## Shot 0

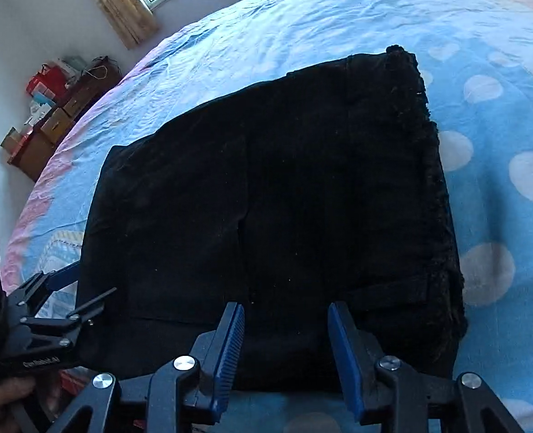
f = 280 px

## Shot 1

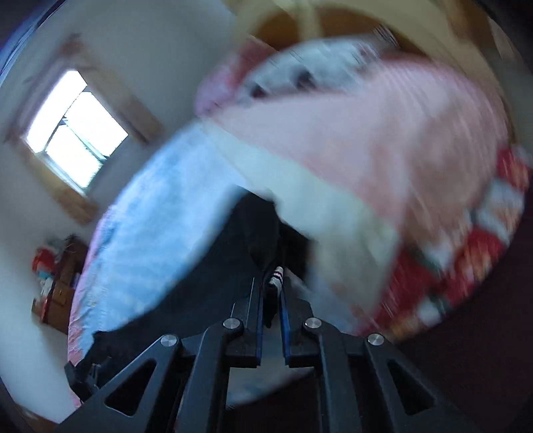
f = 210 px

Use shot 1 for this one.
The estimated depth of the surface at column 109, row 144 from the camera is 172.6 cm.
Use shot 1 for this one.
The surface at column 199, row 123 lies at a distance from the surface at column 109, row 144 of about 159.7 cm.
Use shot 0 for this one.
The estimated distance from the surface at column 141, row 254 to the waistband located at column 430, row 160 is 17.9 cm.
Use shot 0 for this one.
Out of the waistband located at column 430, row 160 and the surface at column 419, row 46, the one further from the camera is the surface at column 419, row 46.
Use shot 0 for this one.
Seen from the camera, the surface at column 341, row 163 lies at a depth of 12.2 cm.
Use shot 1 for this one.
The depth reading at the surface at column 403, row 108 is 21.2 cm.
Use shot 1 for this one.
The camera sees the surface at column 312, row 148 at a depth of 27.1 cm.
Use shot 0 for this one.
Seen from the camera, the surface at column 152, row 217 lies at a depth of 18.2 cm.
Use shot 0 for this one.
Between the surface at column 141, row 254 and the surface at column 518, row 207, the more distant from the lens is the surface at column 141, row 254.
